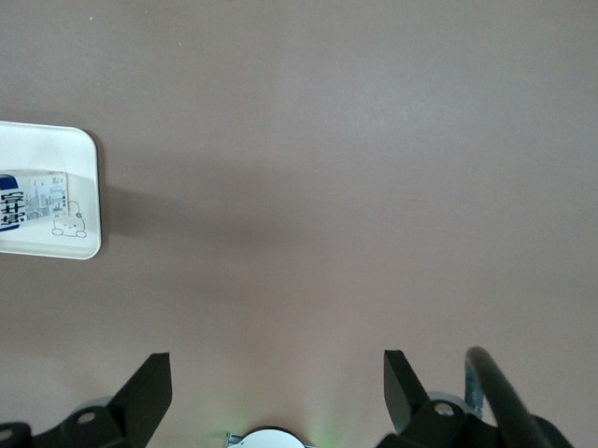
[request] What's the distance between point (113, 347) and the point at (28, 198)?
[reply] 0.317m
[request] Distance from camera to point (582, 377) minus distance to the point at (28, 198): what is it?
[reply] 0.145m
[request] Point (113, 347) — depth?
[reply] 0.673m
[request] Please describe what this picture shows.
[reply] The picture shows a plain greyish-brown surface with a white tray at the left holding a white and blue printed package, and two black gripper fingers at the bottom edge.
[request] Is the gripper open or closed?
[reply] The gripper is open.
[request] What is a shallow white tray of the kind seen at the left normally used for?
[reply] Holding or carrying items
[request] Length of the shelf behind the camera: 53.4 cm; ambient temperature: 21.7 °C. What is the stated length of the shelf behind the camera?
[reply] 53.4 cm
